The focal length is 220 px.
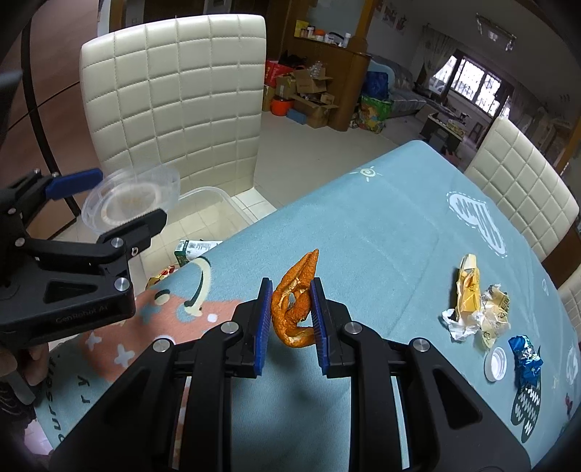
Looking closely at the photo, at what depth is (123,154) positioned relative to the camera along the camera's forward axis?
331mm

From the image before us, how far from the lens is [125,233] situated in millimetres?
98

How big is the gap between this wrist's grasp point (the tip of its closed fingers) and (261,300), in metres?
0.036

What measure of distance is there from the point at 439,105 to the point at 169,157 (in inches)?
213.02

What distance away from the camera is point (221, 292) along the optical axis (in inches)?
6.30

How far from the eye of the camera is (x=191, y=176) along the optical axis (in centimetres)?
50.0

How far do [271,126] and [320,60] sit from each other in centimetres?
87.4

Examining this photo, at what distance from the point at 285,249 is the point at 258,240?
0.082 feet

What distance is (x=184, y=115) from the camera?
1.241 ft

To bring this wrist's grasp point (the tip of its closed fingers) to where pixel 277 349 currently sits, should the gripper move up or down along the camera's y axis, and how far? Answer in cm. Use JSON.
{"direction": "down", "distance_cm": 4.4}

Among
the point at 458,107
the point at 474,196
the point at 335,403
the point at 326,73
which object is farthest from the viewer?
the point at 458,107

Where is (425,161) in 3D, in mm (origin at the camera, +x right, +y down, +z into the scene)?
(274, -145, 376)

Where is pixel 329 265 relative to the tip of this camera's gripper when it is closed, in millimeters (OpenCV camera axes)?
(33, -9, 62)

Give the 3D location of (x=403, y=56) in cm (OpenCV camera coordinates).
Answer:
(243.7, -379.8, 321.4)

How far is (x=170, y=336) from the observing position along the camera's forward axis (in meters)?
0.130

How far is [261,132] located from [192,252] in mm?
1669

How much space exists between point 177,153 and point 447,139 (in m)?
3.123

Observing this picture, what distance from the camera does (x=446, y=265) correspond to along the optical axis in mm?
214

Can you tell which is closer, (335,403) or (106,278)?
(106,278)

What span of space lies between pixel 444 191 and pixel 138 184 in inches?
16.85

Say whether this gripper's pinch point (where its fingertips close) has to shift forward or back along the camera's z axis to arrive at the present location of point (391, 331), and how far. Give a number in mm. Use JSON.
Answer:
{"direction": "forward", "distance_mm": 31}

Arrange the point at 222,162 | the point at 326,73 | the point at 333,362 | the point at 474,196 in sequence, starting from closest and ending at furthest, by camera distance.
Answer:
the point at 333,362
the point at 474,196
the point at 222,162
the point at 326,73

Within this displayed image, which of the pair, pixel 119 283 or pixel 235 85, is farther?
pixel 235 85

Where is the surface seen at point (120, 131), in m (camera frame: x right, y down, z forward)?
(-0.317, -0.189, 0.296)

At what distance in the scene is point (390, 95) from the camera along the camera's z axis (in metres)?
2.348

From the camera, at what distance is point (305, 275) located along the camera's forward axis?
12.3 cm
